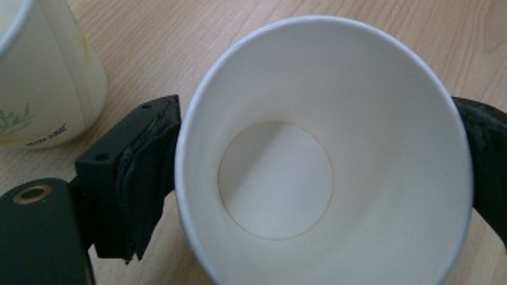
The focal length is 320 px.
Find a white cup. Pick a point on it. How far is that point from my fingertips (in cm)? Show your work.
Where the fingertips would meet: pixel (306, 127), depth ≈ 11.2 cm
White cup: pixel (324, 171), depth ≈ 13.7 cm
Ahead = object depth − fingertip depth = 13.7 − 11.2 = 2.5 cm
Right of the fingertips ≈ 1.0 cm
Down from the fingertips ≈ 2.1 cm
Distance = √(ahead² + right² + down²) = √(2.5² + 1.0² + 2.1²) = 3.4 cm
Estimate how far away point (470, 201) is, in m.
0.076
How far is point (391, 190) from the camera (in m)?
0.096
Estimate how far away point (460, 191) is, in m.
0.078
